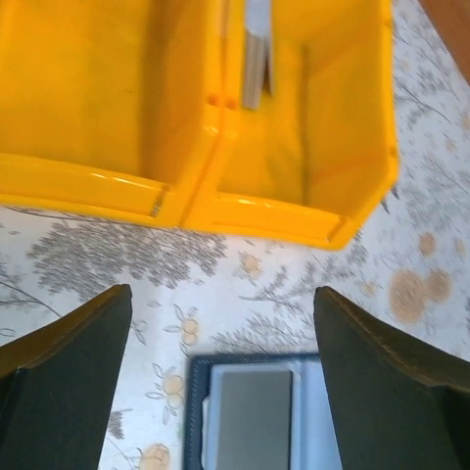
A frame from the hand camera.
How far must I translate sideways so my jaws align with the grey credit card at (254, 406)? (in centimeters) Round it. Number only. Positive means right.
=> 2
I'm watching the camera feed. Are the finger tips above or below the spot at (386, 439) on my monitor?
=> above
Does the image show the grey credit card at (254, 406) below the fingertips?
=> yes
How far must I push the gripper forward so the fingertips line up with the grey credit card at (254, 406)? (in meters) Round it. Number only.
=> 0.01
